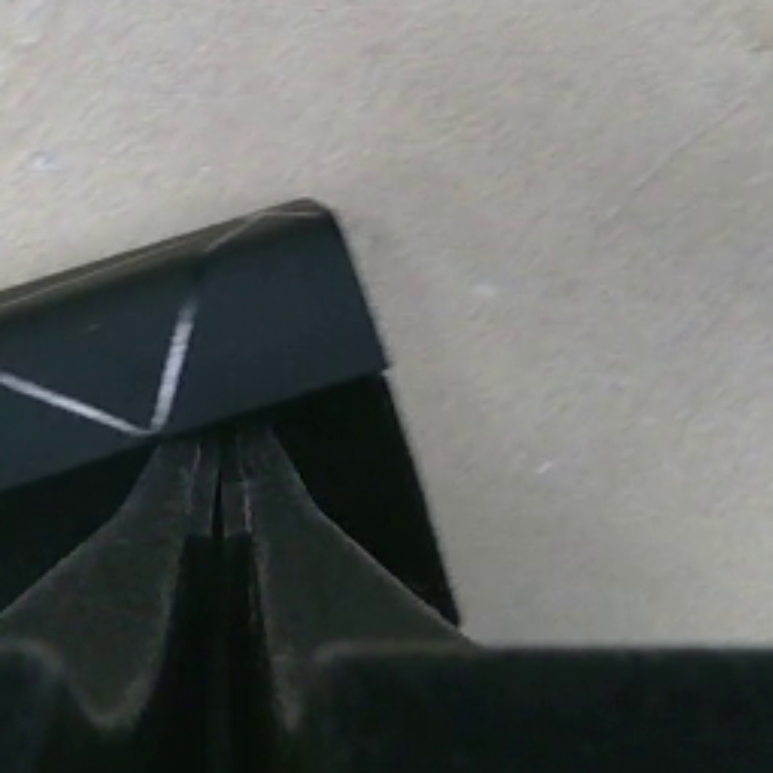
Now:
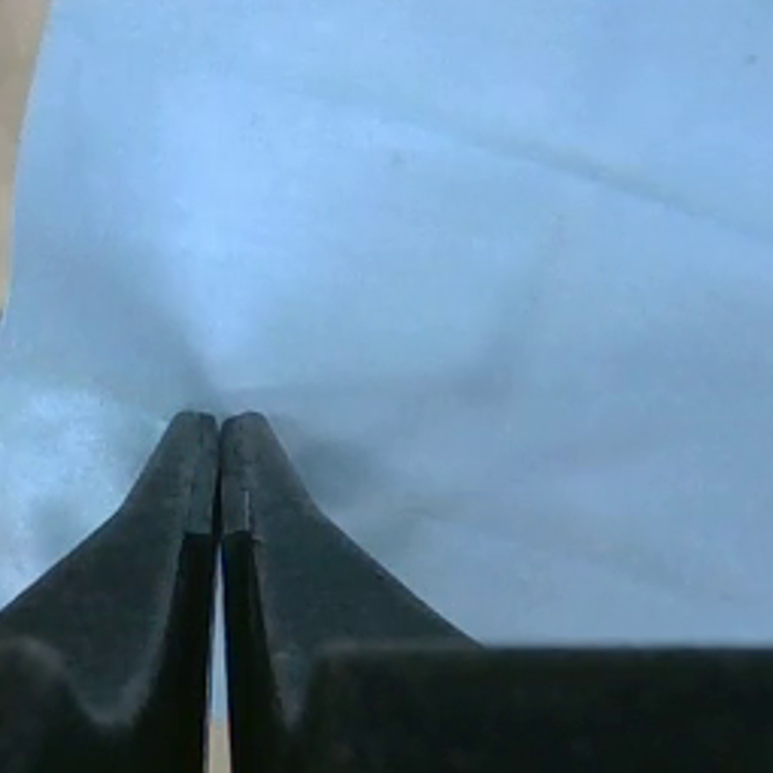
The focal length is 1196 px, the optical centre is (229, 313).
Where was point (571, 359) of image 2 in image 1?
out of view
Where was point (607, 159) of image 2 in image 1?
out of view
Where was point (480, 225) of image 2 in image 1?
out of view
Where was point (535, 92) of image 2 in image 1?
out of view
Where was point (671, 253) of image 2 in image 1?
out of view
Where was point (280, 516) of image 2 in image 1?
on the gripper
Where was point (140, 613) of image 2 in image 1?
on the gripper
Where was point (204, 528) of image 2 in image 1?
on the gripper
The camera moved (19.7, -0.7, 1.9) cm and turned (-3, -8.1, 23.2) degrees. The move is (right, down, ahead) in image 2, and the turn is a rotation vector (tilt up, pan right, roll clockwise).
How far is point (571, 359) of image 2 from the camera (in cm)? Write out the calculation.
Same point in image 1: out of view, so can't triangulate
Depth by eye ≈ 15.1 cm
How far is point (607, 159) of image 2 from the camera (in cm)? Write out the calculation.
Same point in image 1: out of view, so can't triangulate
Depth by eye ≈ 14.5 cm
